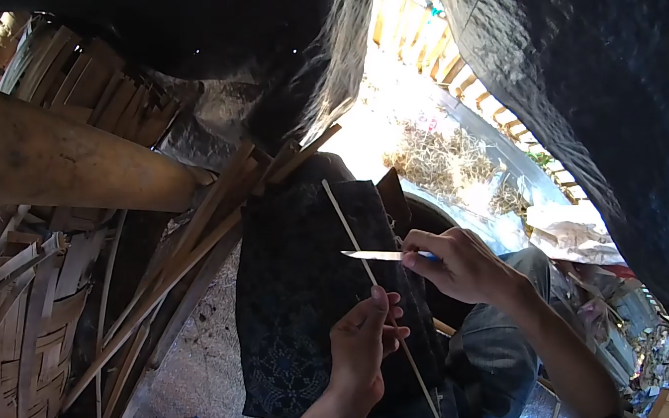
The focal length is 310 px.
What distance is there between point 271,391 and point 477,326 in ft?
1.144

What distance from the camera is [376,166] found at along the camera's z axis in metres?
1.060

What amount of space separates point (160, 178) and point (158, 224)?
0.272 metres

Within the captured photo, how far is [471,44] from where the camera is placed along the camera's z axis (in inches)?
21.32

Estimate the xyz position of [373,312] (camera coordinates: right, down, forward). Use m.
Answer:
(0.040, 0.107, 0.303)

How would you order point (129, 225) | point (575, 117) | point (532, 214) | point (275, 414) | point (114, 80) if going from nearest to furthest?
point (114, 80) < point (275, 414) < point (575, 117) < point (129, 225) < point (532, 214)

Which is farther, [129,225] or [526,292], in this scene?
[129,225]

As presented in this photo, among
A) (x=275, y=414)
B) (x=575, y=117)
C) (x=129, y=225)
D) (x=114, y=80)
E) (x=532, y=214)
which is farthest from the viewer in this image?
(x=532, y=214)

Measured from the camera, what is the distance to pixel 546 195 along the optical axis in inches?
41.11

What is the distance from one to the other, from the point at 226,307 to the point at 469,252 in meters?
0.398

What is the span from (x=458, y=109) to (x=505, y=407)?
100.6 centimetres

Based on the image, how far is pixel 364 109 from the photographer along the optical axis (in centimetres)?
109.4

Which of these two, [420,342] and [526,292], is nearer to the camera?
[526,292]

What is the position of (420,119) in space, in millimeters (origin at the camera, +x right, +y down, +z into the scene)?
(315, -332, 1061)

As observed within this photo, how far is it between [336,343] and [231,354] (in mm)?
280

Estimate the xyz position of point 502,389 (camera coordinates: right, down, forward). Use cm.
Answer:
(24.7, 25.9, 33.7)

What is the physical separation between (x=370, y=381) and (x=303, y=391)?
0.109 metres

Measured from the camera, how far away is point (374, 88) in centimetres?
109.8

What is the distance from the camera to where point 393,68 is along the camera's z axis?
1.127 m

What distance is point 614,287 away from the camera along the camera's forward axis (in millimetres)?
999

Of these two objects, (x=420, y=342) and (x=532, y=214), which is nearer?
(x=420, y=342)

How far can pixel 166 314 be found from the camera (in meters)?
0.456

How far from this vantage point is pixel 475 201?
1058 millimetres
